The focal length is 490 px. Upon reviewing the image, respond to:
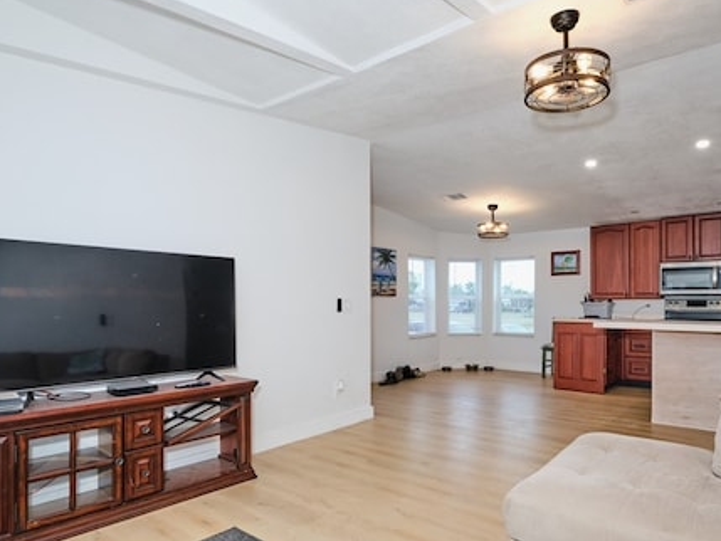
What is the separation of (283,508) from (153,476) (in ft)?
2.63

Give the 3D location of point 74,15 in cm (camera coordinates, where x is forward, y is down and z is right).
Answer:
(318, -152, -168)

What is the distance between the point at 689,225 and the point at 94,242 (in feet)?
23.6

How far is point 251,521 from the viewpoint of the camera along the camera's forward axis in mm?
2825

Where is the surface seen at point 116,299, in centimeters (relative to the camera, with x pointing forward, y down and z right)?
(322, 19, -148)

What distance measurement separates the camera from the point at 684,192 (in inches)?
218

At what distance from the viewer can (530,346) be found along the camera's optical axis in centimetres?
817

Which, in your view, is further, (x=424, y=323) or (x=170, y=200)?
(x=424, y=323)

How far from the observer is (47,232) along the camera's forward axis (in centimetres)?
321

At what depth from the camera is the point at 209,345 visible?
11.9ft

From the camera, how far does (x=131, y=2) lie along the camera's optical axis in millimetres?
3018

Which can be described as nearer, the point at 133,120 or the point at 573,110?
the point at 573,110

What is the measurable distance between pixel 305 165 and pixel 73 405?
2.61 metres

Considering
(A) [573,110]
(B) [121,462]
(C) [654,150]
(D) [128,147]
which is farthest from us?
(C) [654,150]

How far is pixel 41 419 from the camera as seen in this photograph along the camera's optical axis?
2668mm

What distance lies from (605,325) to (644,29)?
312 centimetres

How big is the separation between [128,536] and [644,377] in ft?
21.9

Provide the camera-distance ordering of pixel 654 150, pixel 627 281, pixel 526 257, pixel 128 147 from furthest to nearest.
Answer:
1. pixel 526 257
2. pixel 627 281
3. pixel 654 150
4. pixel 128 147

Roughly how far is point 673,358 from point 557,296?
3470mm

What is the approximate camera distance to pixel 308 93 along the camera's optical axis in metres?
3.76

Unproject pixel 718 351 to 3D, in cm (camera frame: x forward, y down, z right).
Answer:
(423, 77, 339)

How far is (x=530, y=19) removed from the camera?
2589 millimetres

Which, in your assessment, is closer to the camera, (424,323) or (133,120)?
(133,120)
